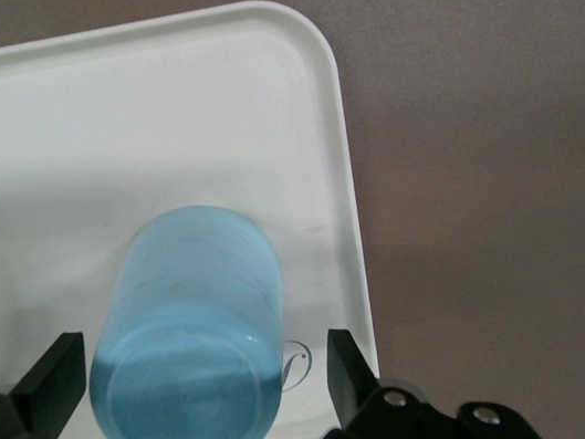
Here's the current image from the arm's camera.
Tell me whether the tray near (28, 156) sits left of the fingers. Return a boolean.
true
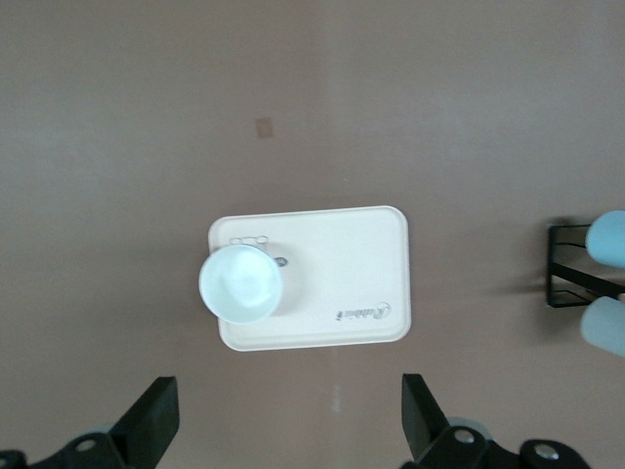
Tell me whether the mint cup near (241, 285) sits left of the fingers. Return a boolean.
true
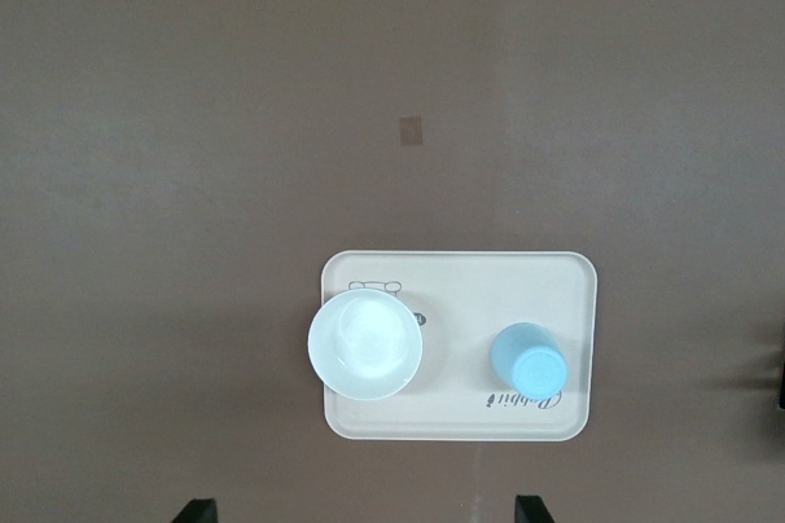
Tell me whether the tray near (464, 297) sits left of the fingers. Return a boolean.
false
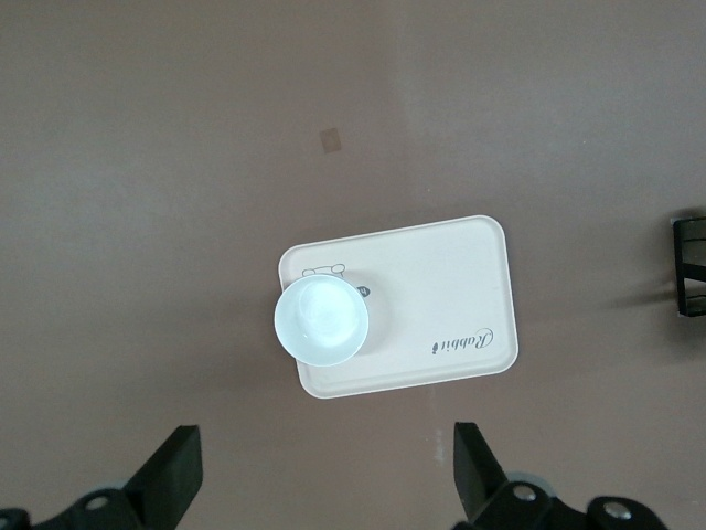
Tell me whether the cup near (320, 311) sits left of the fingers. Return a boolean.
true
